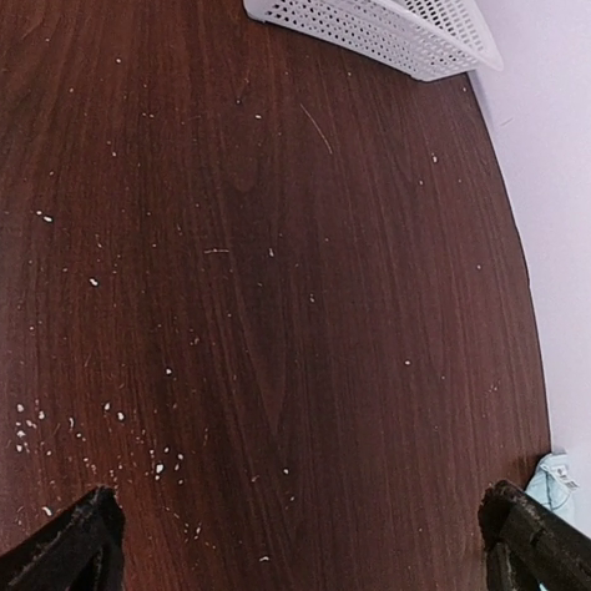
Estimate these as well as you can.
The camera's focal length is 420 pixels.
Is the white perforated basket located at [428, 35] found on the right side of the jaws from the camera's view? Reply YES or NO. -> YES.
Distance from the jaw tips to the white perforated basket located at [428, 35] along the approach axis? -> 38.9 cm.
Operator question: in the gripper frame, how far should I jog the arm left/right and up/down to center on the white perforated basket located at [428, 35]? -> Right 13.6 cm; up 18.1 cm.
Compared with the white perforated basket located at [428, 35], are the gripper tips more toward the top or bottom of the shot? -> Bottom.
